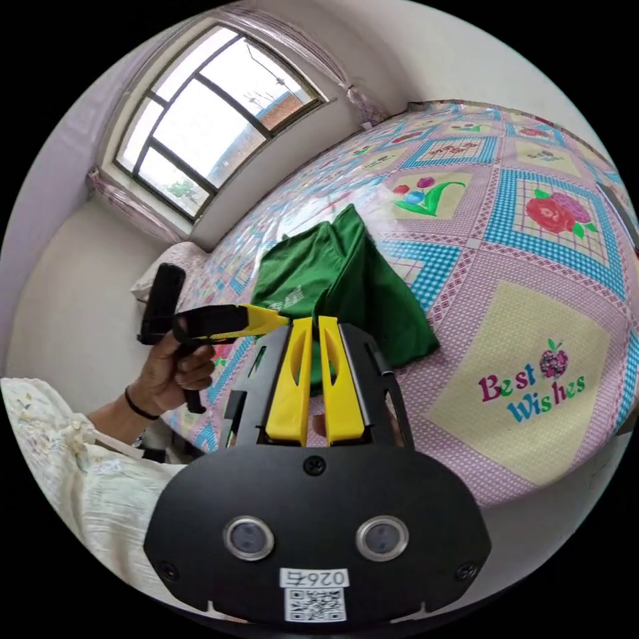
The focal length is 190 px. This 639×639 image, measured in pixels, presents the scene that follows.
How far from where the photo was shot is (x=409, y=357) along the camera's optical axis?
213 millimetres

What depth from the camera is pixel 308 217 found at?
65.1 cm

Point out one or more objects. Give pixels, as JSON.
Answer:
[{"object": "t-shirt", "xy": [333, 279]}, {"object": "bedspread", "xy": [519, 346]}, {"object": "window", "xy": [219, 100]}]

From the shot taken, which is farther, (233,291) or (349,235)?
(233,291)

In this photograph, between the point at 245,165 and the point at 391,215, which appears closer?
the point at 391,215

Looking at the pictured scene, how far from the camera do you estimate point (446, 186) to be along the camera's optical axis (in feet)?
0.973

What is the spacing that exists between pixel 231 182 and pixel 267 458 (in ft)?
8.615

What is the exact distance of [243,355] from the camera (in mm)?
469

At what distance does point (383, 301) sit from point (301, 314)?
0.150 m

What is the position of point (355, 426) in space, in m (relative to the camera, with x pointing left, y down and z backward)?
(-0.013, 0.037, -0.061)

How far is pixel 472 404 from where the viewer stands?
0.152m

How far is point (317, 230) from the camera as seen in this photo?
0.474 metres

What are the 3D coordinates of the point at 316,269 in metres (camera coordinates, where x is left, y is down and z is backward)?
(0.010, -0.118, -0.406)

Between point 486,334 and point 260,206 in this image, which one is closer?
point 486,334

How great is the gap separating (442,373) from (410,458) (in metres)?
0.184

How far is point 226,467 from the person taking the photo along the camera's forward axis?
4.2cm

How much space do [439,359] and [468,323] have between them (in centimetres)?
5.9

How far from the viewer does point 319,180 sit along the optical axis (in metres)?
0.871
